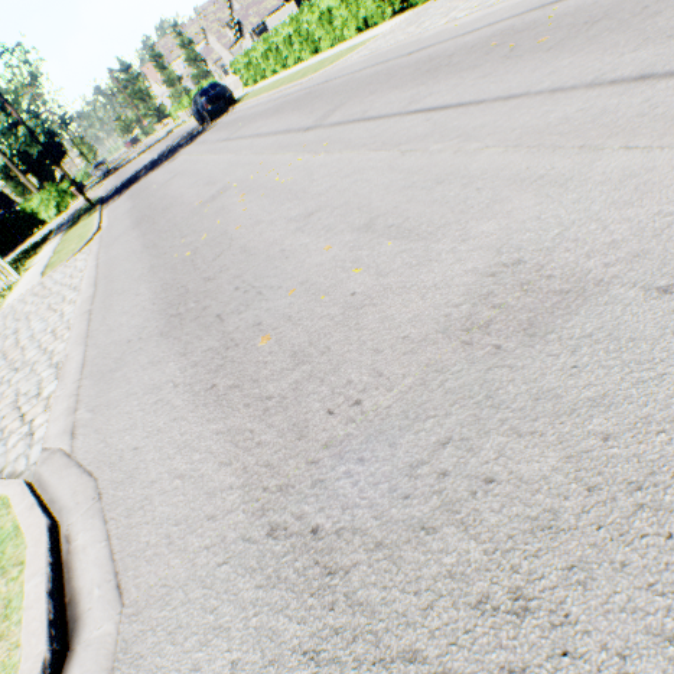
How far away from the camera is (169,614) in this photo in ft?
6.62

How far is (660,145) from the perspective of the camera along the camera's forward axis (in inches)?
120

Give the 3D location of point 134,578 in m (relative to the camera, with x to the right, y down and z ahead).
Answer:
(-1.08, 1.29, 2.32)

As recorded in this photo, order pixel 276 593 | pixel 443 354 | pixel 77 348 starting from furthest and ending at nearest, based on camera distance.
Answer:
pixel 77 348 > pixel 443 354 > pixel 276 593

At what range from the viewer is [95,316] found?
6.82 meters

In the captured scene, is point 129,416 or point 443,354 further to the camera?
point 129,416

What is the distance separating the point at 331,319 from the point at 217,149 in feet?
46.0

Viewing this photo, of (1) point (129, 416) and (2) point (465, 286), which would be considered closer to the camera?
(2) point (465, 286)

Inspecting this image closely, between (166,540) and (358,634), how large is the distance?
52.7 inches

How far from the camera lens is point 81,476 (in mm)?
3348

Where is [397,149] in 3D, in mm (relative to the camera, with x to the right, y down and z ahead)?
(685, -2166, 5630)

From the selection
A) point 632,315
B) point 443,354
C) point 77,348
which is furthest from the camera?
point 77,348

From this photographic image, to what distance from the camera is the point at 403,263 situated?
3478mm

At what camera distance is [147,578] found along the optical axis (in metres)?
2.28

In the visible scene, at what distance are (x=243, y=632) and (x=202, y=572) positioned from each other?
457 millimetres

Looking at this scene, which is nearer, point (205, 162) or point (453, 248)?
point (453, 248)

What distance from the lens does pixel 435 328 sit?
2.72m

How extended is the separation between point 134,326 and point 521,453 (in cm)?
490

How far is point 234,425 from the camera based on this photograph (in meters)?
2.95

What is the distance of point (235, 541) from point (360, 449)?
0.76 m

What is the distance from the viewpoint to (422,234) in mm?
3676

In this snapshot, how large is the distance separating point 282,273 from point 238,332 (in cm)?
84

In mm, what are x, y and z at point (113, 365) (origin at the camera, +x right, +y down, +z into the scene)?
(-2428, 323, 4846)
